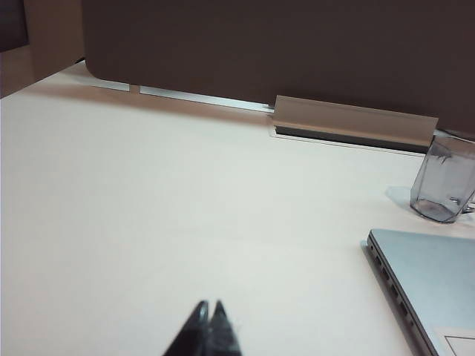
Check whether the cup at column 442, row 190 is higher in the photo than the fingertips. Yes.
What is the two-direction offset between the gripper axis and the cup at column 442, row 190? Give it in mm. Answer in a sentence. To center the cup at column 442, row 190 on the tool axis, the gripper moves 269 mm right and 152 mm down.
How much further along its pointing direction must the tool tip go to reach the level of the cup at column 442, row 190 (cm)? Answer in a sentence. The forward offset of the cup at column 442, row 190 from the gripper's fingertips along the tool axis is 32.3 cm.
